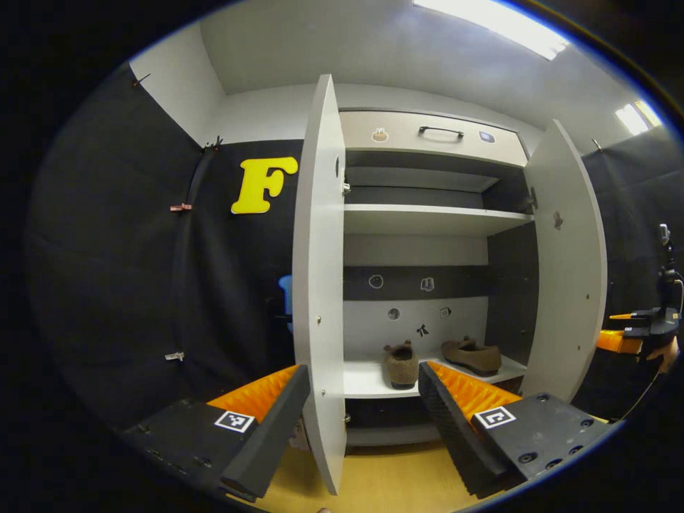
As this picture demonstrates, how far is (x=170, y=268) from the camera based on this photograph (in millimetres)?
845

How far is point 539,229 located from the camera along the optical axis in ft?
1.31

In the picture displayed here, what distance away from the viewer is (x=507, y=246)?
558 mm

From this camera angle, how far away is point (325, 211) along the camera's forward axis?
0.27m

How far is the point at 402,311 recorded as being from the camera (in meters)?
0.69

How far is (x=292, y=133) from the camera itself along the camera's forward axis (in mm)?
1064

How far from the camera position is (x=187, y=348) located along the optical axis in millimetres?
817

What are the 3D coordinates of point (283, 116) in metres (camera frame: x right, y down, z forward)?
(-0.368, -0.950, 1.094)

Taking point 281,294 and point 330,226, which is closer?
point 330,226

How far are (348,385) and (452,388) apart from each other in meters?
0.45

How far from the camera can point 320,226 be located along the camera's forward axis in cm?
23.6

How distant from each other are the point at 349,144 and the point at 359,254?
0.38 meters

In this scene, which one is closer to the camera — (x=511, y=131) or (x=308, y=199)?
(x=308, y=199)

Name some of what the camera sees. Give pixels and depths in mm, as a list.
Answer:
- shoe cabinet (433, 136): 485 mm

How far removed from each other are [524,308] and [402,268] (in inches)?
15.88

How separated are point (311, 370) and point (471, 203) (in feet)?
2.70

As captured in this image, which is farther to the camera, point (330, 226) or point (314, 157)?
point (330, 226)

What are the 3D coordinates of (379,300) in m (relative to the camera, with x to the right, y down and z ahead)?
(0.117, 0.157, 0.698)
